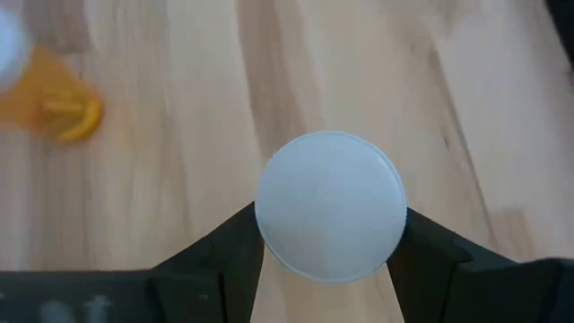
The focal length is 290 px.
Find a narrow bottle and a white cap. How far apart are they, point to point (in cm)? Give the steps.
Narrow bottle: pixel (50, 103), depth ~ 13.5 cm
White cap: pixel (332, 201), depth ~ 8.5 cm
Offset across the image ~ 13.1 cm
Depth offset = 13.5 - 8.5 = 5.0 cm
Total distance = sqrt(offset across the image**2 + depth offset**2) = sqrt(13.1**2 + 5.0**2) = 14.0 cm
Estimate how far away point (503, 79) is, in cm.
20.3
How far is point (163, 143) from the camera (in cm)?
17.9
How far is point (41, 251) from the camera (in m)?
0.162
